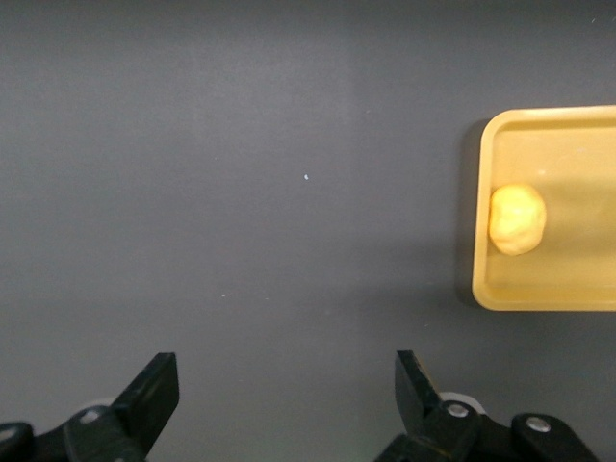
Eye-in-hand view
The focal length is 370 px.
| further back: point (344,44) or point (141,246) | point (141,246) |
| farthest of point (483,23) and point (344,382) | point (344,382) |
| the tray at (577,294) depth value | 51 cm |
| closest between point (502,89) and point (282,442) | point (502,89) |
